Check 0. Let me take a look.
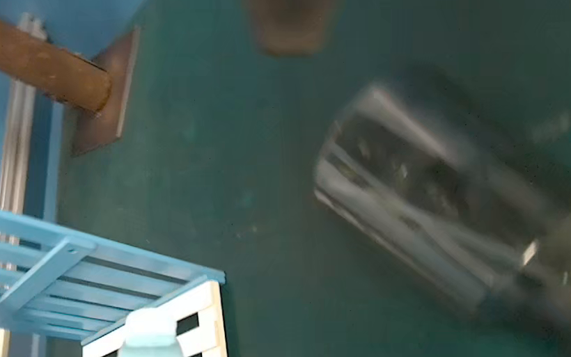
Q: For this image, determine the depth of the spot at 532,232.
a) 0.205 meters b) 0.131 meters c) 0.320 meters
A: a
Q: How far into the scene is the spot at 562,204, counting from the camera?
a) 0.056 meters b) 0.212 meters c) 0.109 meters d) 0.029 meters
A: b
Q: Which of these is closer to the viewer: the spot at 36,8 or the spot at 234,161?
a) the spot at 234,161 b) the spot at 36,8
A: a
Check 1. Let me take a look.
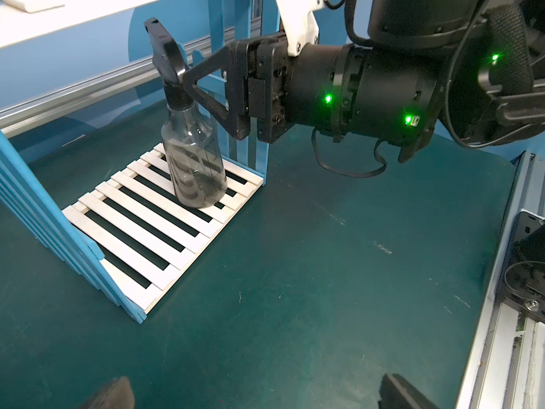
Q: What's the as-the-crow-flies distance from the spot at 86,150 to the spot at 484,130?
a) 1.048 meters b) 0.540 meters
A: b
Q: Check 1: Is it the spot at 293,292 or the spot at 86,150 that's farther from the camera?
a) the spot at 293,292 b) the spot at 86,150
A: b
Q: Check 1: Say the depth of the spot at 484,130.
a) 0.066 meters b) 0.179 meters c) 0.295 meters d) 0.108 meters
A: b
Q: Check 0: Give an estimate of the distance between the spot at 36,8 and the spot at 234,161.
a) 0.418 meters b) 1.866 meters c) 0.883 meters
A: a
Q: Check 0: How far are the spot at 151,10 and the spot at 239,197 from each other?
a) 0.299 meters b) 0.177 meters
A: a
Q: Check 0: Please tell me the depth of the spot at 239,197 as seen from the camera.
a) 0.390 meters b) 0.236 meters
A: a
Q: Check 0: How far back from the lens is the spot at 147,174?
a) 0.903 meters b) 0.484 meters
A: b
